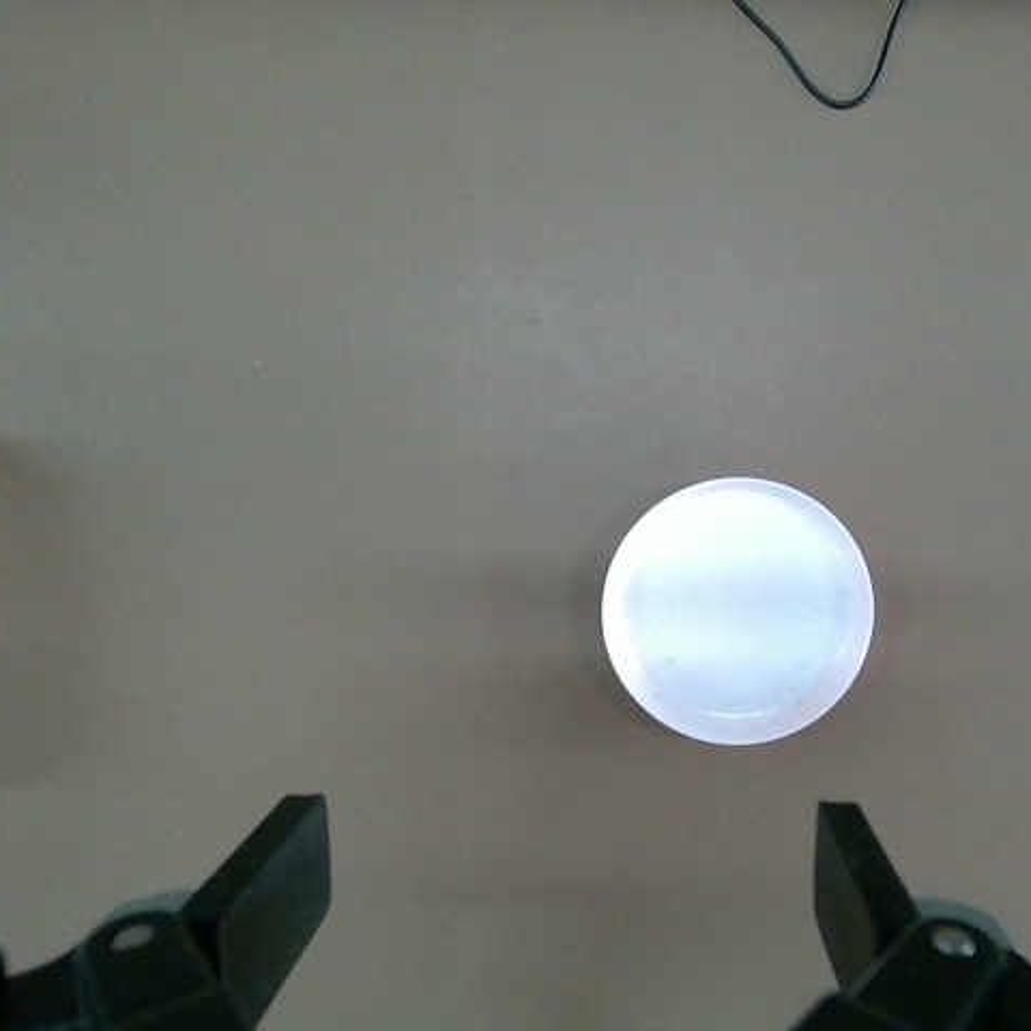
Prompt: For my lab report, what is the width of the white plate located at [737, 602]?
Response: Somewhere near 18.5 cm.

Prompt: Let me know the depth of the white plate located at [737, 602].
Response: 58.0 cm.

